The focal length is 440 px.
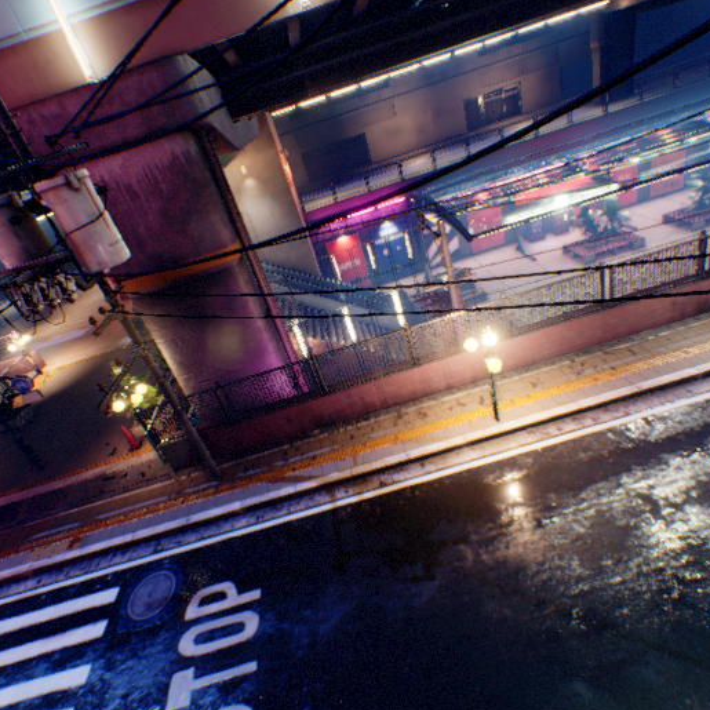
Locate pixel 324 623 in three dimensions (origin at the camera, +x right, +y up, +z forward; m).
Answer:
(-0.55, -4.75, 7.96)

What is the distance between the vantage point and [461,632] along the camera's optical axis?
728 cm

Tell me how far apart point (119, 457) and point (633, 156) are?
2641 centimetres

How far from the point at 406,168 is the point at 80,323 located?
97.9 ft

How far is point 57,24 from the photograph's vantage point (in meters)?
9.00

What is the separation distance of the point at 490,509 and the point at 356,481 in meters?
3.07

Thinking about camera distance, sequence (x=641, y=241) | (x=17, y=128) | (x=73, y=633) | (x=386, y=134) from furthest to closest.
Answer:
(x=386, y=134) → (x=641, y=241) → (x=73, y=633) → (x=17, y=128)

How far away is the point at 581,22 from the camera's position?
45.8m

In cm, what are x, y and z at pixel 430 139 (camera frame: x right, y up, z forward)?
(851, 2437, 4940)

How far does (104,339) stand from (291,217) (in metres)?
13.0

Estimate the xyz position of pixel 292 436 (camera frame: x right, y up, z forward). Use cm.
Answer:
(-173, -222, 1219)

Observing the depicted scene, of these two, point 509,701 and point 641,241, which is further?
point 641,241

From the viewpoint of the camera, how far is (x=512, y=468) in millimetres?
9697

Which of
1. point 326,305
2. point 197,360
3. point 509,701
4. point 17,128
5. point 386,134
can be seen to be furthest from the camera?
point 386,134

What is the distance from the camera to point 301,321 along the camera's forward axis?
21683 millimetres

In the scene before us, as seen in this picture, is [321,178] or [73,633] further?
[321,178]

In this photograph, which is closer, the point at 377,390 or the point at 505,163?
the point at 377,390

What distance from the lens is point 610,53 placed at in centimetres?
3737

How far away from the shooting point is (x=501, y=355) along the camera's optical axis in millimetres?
11739

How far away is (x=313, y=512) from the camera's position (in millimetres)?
10122

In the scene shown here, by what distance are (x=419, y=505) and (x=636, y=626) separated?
157 inches

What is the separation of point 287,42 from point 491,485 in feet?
43.1

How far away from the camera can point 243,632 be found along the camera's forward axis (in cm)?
822
